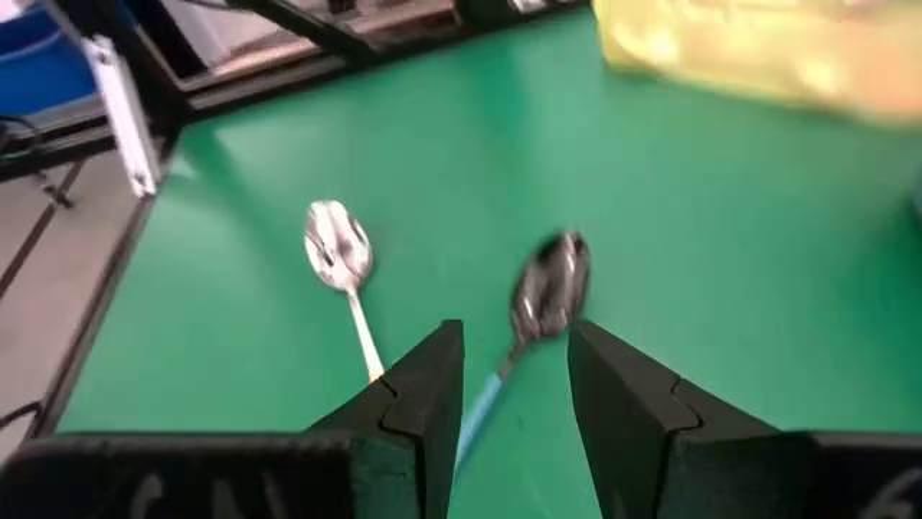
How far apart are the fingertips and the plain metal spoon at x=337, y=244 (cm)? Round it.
22
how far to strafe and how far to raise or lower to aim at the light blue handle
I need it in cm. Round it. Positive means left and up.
0, -10
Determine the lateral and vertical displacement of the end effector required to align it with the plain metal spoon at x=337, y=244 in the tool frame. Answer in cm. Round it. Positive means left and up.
10, -4
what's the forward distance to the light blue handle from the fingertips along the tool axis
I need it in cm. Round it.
11
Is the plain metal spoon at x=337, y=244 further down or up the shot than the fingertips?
up
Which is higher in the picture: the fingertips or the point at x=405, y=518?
the fingertips
